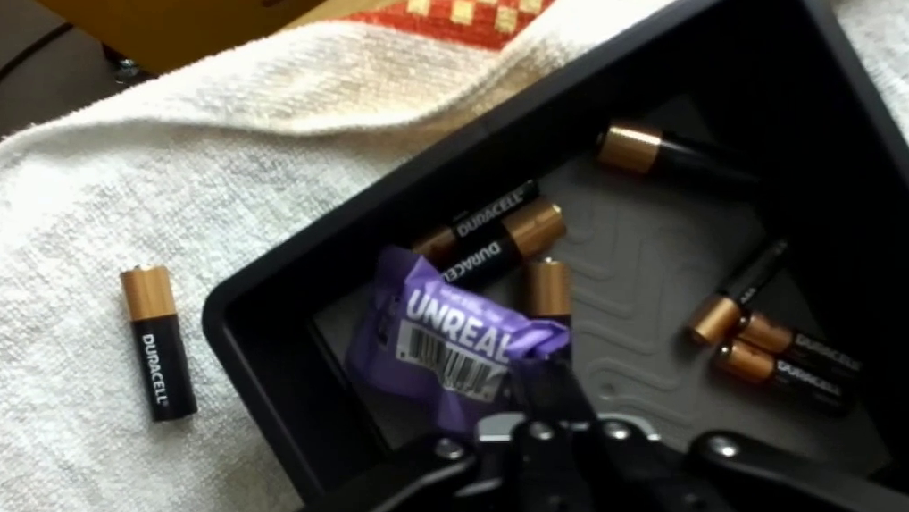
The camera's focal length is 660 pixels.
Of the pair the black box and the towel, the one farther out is the towel.
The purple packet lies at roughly 17.5 cm from the camera.
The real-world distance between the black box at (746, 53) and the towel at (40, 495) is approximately 25.2 cm.
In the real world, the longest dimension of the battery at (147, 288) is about 4.7 cm.
